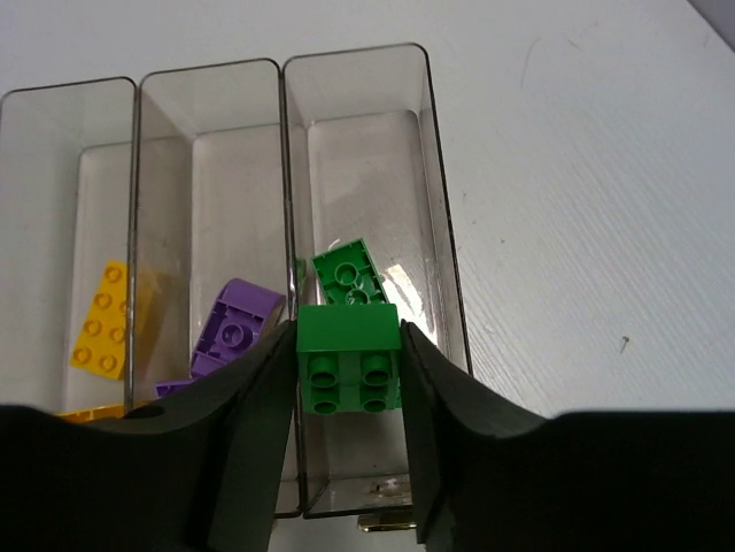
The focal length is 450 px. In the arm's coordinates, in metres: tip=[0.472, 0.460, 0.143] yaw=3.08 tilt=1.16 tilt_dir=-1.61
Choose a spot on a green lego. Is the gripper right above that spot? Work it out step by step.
Green lego: pixel (349, 357)
Going straight down, the gripper lands at: (348, 333)
Offset right in the image ≈ 0.002 m
Offset up in the image ≈ -0.009 m
Image right, in the arm's axes = (cos(yaw), sin(yaw)) = (cos(3.08), sin(3.08)) = (-0.998, 0.062)
Image up, in the arm's axes = (-sin(yaw), cos(yaw)) = (-0.062, -0.998)
Move = offset right × image right + offset up × image up = 0.002 × (-0.998, 0.062) + (-0.009) × (-0.062, -0.998) = (-0.001, 0.009) m
Goal = tip + move = (0.472, 0.460) + (-0.001, 0.009) = (0.471, 0.469) m
Distance to move = √((-0.001)² + 0.009²) = 0.009 m
Lined up (within 0.02 m)? 0.009 < 0.02, so yes
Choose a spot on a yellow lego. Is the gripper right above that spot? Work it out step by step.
Yellow lego: pixel (101, 319)
Going straight down, the gripper lands at: (348, 333)
Offset right in the image ≈ -0.151 m
Offset up in the image ≈ 0.023 m
Image right, in the arm's axes = (cos(yaw), sin(yaw)) = (cos(3.08), sin(3.08)) = (-0.998, 0.062)
Image up, in the arm's axes = (-sin(yaw), cos(yaw)) = (-0.062, -0.998)
Move = offset right × image right + offset up × image up = -0.151 × (-0.998, 0.062) + 0.023 × (-0.062, -0.998) = (0.149, -0.032) m
Goal = tip + move = (0.472, 0.460) + (0.149, -0.032) = (0.621, 0.428) m
Distance to move = √(0.149² + (-0.032)²) = 0.152 m
Lined up (within 0.02 m)? 0.152 ≥ 0.02, so no
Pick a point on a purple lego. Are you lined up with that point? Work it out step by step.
Purple lego: pixel (236, 328)
Going straight down, the gripper lands at: (348, 333)
Offset right in the image ≈ -0.072 m
Offset up in the image ≈ 0.018 m
Image right, in the arm's axes = (cos(yaw), sin(yaw)) = (cos(3.08), sin(3.08)) = (-0.998, 0.062)
Image up, in the arm's axes = (-sin(yaw), cos(yaw)) = (-0.062, -0.998)
Move = offset right × image right + offset up × image up = -0.072 × (-0.998, 0.062) + 0.018 × (-0.062, -0.998) = (0.071, -0.022) m
Goal = tip + move = (0.472, 0.460) + (0.071, -0.022) = (0.543, 0.438) m
Distance to move = √(0.071² + (-0.022)²) = 0.074 m
Lined up (within 0.02 m)? 0.074 ≥ 0.02, so no
